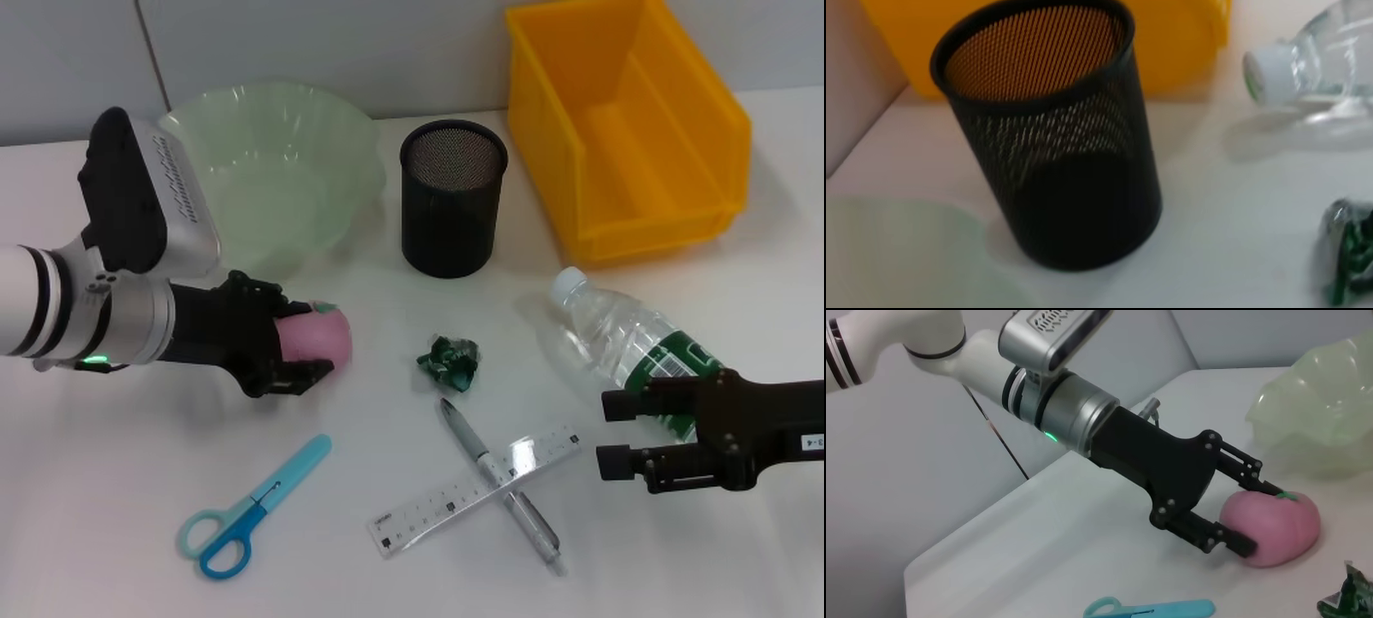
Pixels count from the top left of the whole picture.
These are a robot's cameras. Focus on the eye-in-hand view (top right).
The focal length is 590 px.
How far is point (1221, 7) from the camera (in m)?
0.325
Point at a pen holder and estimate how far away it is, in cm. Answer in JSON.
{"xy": [1059, 128], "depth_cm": 22.5}
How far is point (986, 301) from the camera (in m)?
0.258
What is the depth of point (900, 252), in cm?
26.6
